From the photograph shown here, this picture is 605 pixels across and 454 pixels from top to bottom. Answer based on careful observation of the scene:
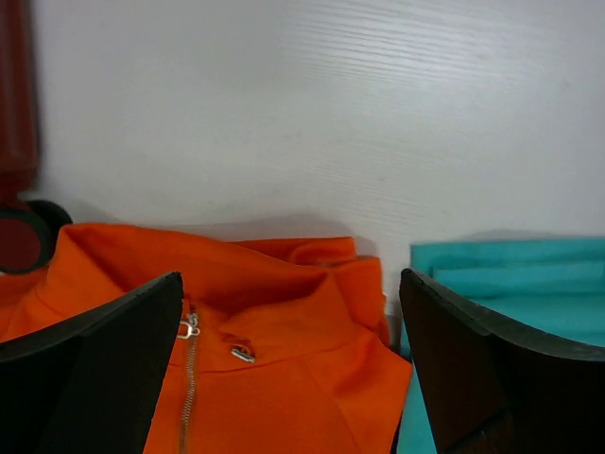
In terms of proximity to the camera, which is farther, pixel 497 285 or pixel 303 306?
pixel 497 285

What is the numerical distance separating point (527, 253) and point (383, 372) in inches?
6.11

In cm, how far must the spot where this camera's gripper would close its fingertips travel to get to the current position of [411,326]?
4.9

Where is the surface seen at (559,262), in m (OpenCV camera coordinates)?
(0.211, 0.027, 0.306)

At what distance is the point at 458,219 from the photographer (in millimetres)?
312

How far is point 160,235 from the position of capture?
1.068 ft

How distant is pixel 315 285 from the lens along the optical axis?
0.273 meters

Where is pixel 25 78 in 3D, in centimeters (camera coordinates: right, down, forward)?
(-21.6, -11.8, 28.6)

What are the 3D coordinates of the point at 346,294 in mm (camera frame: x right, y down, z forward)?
(35, 53, 308)

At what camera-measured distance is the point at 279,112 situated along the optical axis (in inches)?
11.74

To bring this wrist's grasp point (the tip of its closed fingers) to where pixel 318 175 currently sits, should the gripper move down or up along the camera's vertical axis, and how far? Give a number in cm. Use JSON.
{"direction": "up", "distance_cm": 6.4}

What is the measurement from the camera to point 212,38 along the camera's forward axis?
28.7cm

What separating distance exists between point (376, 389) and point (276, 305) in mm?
121

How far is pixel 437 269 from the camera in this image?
0.312 metres

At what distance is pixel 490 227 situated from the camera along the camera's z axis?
312 millimetres

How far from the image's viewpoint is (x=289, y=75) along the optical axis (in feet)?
0.953

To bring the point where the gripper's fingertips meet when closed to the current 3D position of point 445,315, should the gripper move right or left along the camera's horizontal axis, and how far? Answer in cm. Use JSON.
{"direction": "right", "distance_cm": 4.3}

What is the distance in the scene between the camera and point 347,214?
31.7 centimetres

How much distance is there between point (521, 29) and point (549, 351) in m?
0.290

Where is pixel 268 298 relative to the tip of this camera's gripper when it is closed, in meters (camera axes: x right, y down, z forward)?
(-0.023, 0.035, 0.148)

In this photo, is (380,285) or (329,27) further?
(380,285)

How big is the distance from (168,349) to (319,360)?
0.207m

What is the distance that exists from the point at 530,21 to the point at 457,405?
0.294 metres

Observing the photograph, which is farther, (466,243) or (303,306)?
(466,243)

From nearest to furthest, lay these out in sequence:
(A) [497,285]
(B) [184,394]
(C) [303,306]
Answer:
(C) [303,306], (A) [497,285], (B) [184,394]

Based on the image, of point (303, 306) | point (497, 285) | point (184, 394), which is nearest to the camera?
point (303, 306)

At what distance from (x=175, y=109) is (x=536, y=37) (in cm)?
28.2
